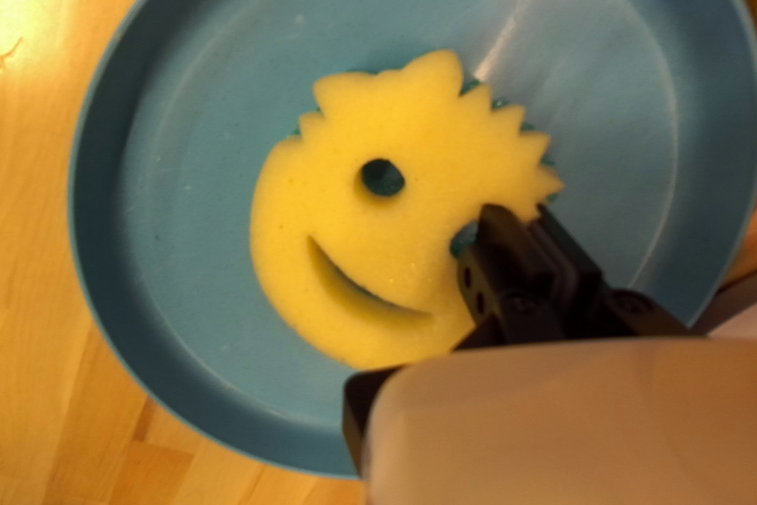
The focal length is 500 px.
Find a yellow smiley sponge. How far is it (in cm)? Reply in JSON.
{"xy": [404, 155], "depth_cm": 14.8}
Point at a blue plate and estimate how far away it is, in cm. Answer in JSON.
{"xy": [632, 72], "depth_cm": 17.7}
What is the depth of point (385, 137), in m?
0.148
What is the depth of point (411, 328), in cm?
16.6
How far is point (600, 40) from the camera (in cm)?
17.1
